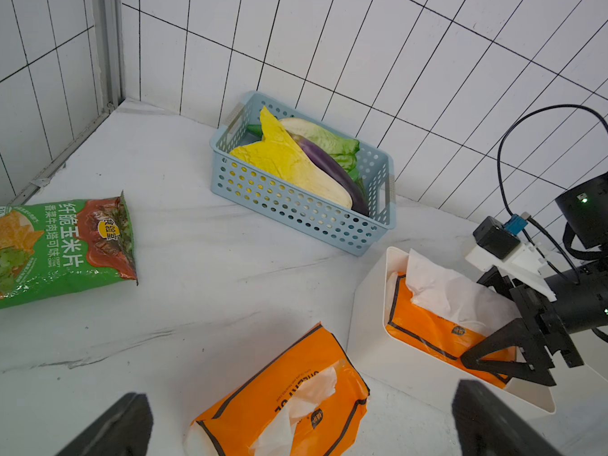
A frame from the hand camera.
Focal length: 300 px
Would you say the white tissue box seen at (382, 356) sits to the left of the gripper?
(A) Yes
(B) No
B
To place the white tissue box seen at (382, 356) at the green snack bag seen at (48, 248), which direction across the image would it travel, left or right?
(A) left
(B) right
A
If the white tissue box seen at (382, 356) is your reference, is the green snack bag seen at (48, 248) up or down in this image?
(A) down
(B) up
B
